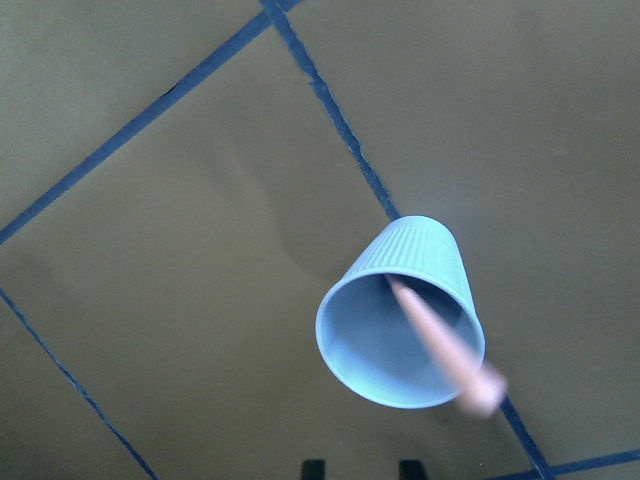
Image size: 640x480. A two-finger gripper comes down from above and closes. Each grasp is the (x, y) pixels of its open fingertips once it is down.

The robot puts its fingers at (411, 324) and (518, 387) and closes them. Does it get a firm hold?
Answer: Yes

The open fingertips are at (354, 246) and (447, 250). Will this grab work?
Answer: No

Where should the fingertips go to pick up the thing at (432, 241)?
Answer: [[338, 250], [498, 318]]

